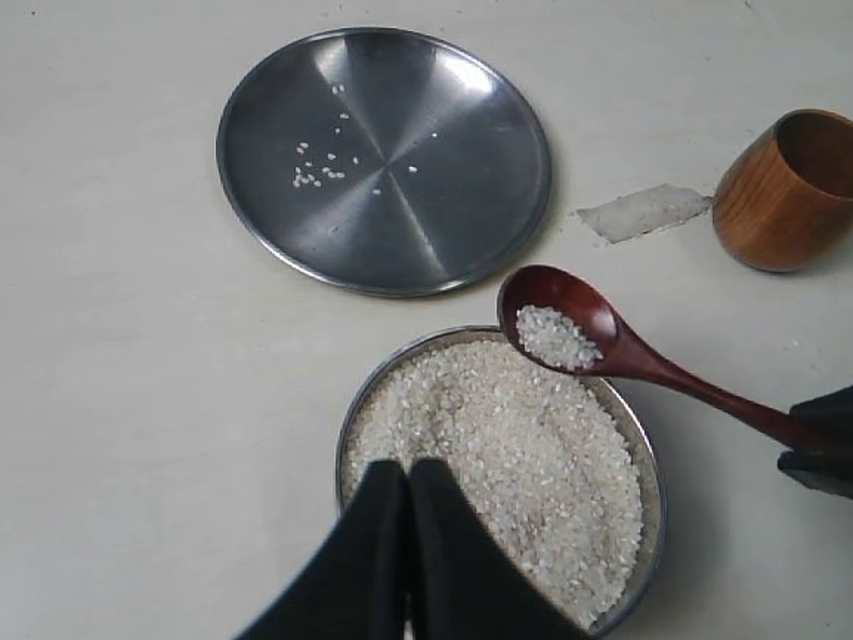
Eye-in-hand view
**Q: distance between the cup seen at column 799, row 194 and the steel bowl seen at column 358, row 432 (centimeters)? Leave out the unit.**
27.3

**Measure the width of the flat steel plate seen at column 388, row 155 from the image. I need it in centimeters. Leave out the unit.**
20.3

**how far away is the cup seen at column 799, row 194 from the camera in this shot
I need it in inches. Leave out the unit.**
15.5

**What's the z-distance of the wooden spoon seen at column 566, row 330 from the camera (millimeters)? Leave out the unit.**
324

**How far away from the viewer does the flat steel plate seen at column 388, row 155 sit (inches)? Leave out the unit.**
17.8

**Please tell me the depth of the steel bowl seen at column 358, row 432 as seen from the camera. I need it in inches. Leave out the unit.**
12.0

